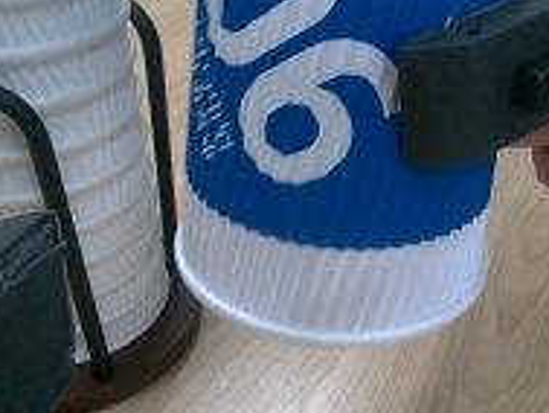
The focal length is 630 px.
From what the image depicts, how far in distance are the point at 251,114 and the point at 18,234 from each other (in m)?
0.048

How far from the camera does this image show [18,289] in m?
0.080

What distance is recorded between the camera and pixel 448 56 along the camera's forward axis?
0.100m

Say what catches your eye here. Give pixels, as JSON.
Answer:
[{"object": "wire holder", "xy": [42, 141]}]

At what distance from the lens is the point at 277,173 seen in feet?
0.390

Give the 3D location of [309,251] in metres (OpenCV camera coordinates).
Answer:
(0.007, 0.009, 0.123)

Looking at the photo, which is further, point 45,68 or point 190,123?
point 45,68

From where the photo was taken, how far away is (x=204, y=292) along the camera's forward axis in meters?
0.140

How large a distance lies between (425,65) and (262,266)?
0.051 meters

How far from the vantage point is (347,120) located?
11.1cm

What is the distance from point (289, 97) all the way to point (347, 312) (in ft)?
0.147

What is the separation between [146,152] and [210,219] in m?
0.109

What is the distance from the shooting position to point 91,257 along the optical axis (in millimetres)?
219

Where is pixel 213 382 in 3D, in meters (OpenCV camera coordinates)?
(-0.024, 0.070, 0.248)

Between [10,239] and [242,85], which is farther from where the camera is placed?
[242,85]

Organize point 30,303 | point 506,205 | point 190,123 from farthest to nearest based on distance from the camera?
point 506,205, point 190,123, point 30,303

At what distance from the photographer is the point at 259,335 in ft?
0.881

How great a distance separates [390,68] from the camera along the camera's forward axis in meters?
0.108
